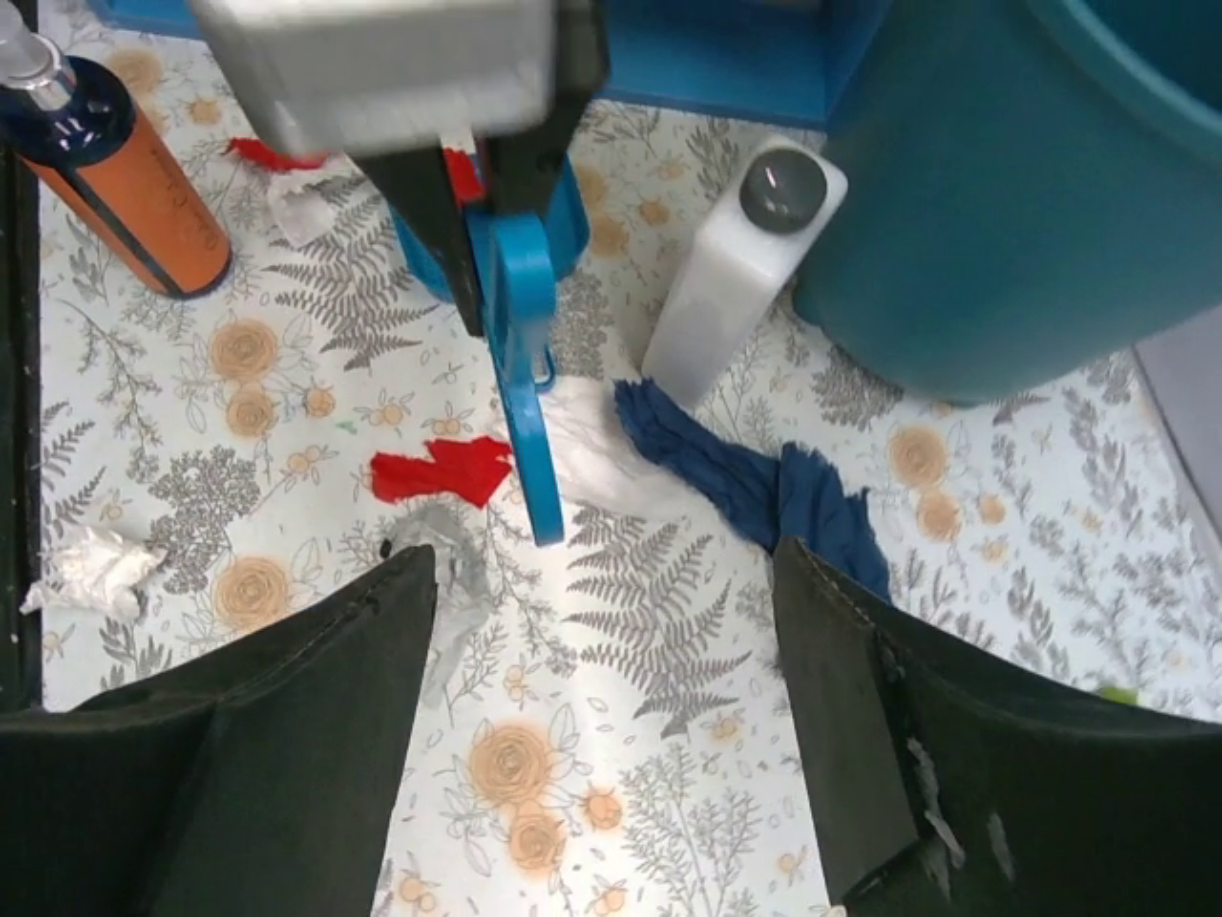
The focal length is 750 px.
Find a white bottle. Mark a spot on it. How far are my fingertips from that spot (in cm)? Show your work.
Where the fingertips would meet: pixel (604, 563), depth ≈ 14.9 cm
White bottle: pixel (753, 239), depth ≈ 32.4 cm
Ahead = object depth - fingertip depth = 32.4 - 14.9 = 17.5 cm
Right of the fingertips ≈ 6.3 cm
Down from the fingertips ≈ -11.7 cm
Straight-line distance = √(ahead² + right² + down²) = √(17.5² + 6.3² + (-11.7)²) = 22.0 cm
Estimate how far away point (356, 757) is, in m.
0.104
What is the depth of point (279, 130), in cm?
9.5
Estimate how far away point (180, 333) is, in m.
0.449
